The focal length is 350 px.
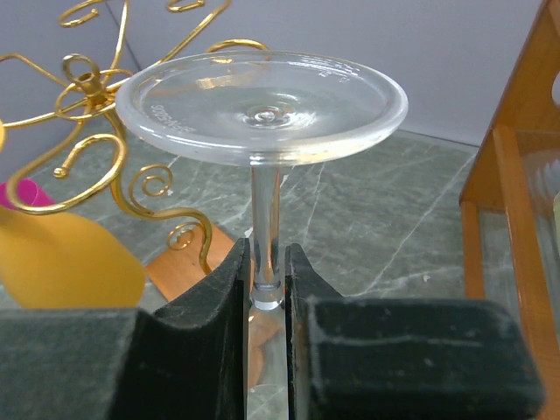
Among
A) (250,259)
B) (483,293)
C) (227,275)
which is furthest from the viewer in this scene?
(483,293)

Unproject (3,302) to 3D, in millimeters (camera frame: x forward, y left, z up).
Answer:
(516, 428, -144)

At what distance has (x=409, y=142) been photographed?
0.606 m

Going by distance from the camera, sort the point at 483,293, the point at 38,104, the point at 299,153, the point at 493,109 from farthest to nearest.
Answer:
the point at 38,104, the point at 493,109, the point at 483,293, the point at 299,153

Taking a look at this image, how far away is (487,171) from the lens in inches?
17.11

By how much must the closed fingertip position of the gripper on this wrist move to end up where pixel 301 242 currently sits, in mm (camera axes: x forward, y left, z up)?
(363, -25, -35)

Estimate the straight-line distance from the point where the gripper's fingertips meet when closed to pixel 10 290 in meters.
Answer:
0.209

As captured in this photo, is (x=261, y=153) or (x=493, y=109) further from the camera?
(x=493, y=109)

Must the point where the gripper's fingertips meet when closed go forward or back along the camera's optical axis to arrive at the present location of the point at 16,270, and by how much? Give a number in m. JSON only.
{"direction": "forward", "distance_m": 0.072}

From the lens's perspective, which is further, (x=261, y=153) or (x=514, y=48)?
(x=514, y=48)

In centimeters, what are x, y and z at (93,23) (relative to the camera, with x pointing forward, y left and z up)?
(74.5, 42.3, 40.3)

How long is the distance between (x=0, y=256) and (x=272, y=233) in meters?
0.210

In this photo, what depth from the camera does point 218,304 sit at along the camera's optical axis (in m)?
0.081

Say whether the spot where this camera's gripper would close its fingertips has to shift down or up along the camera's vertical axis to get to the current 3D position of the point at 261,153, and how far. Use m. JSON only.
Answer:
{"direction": "up", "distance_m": 0.027}

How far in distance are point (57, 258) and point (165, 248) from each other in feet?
1.025

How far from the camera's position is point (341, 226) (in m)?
0.520

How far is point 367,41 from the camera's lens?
0.538m

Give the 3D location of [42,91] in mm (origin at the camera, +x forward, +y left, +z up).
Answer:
(693, 498, 237)

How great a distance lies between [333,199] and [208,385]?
0.500 meters

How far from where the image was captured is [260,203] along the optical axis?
0.102 meters

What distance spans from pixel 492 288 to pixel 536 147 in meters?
0.176

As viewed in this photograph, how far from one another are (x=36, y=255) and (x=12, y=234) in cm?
1.9

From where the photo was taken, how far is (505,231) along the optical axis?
0.471m

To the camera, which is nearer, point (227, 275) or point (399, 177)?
point (227, 275)

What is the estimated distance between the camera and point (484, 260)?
0.446 meters

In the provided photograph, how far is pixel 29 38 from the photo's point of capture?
0.648 m

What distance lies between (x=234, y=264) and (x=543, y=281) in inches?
10.96
